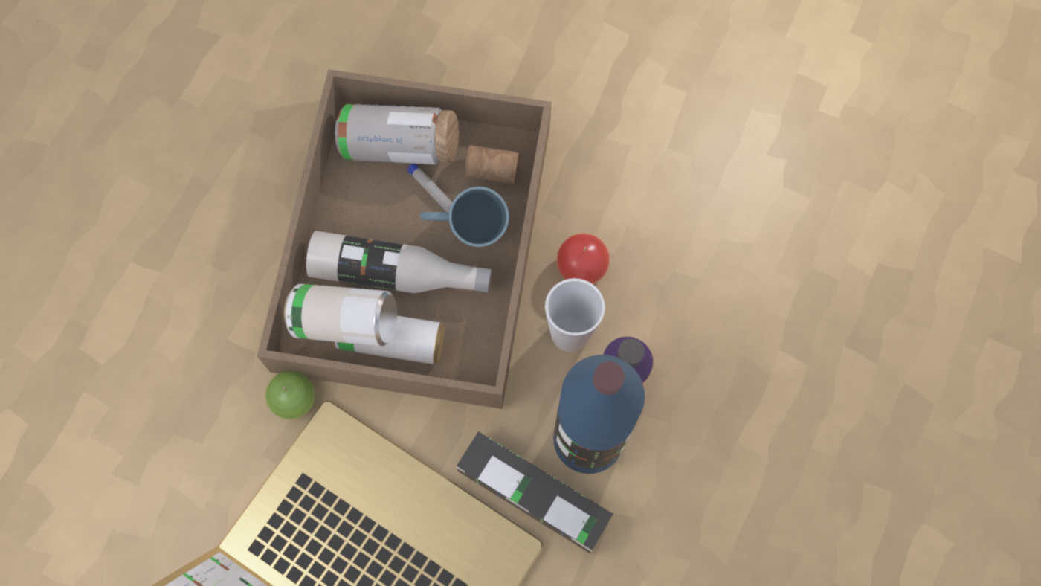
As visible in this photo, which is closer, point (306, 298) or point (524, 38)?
point (306, 298)

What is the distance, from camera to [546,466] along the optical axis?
4.410ft

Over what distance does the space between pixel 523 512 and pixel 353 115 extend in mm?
553

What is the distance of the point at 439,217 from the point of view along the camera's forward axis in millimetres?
1340

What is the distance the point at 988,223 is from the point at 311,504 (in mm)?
958

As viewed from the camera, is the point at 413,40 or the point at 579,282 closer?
the point at 579,282

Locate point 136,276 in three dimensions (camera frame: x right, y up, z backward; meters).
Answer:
(-0.504, 0.022, -1.422)

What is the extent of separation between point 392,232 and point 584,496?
43.3 centimetres

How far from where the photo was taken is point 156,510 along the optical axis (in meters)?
1.324

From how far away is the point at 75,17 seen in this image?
1.548 m

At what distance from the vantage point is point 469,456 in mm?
1308

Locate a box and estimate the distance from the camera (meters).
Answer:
(534, 491), 1.294 meters

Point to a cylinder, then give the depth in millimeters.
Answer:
(491, 164), 1429 millimeters

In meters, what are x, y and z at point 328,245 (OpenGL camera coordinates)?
(-0.243, 0.060, -1.370)

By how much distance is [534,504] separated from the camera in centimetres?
129.0

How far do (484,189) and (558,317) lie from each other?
0.643 feet

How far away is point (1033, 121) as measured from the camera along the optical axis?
59.23 inches

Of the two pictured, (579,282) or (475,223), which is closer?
(579,282)

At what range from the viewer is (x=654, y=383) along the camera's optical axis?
138.0 cm
